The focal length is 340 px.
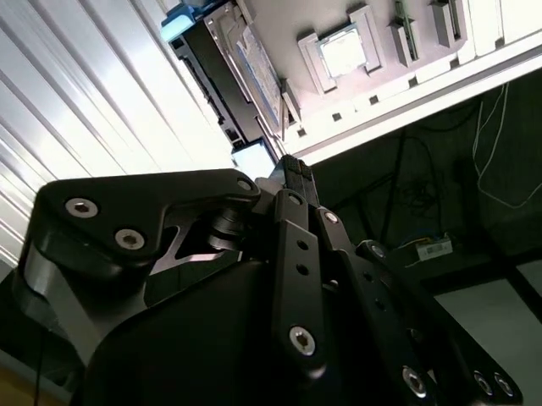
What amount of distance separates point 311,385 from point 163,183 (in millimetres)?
63

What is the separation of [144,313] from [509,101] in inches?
57.60

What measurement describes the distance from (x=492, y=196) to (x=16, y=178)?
62.65 inches

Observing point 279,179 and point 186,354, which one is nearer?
point 186,354

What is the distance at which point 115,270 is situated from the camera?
0.221 feet

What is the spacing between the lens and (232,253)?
0.376 feet

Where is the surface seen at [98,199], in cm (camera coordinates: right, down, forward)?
(-4.0, -0.1, 7.7)

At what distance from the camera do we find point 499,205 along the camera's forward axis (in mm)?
1421

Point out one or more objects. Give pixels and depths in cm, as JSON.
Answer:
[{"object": "pale grey moulded plate", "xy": [289, 22], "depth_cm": 28.9}]

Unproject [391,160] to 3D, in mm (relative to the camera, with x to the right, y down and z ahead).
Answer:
(466, -158, 1282)

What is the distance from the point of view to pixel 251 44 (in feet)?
0.81

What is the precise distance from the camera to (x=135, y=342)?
58 millimetres

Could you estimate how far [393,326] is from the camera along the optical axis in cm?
8.0

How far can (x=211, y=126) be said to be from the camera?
355 mm

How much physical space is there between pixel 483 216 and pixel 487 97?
1.771 ft

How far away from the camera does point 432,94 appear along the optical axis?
0.33m

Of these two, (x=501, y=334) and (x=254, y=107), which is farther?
(x=501, y=334)

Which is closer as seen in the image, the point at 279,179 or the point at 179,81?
the point at 279,179
